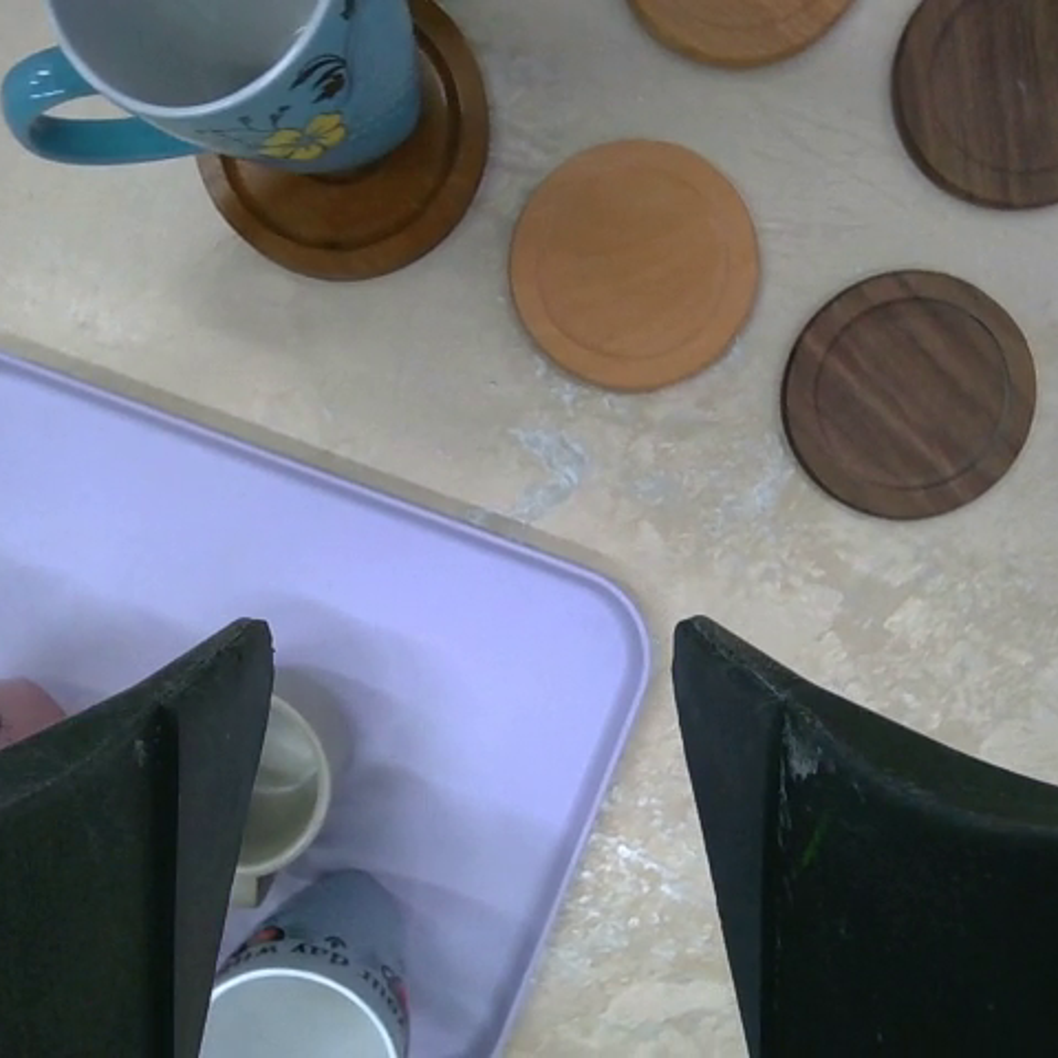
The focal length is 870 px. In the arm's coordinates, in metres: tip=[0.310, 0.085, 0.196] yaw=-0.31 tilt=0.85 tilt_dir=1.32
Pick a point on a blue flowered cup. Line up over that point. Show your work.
Blue flowered cup: pixel (303, 87)
Spot straight below the gripper: (506, 562)
Gap right in the picture ≈ -0.046 m
Gap up in the picture ≈ 0.125 m
Picture right, in the arm's axes = (cos(yaw), sin(yaw)) = (cos(-0.31), sin(-0.31)) = (0.952, -0.305)
Picture up, in the arm's axes = (-sin(yaw), cos(yaw)) = (0.305, 0.952)
Move = gap right × picture right + gap up × picture up = -0.046 × (0.952, -0.305) + 0.125 × (0.305, 0.952) = (-0.006, 0.133) m
New position = tip + move = (0.310, 0.085) + (-0.006, 0.133) = (0.304, 0.218) m
Length of the move = √((-0.006)² + 0.133²) = 0.133 m
Already lined up (within 0.02 m)? 0.133 ≥ 0.02, so no
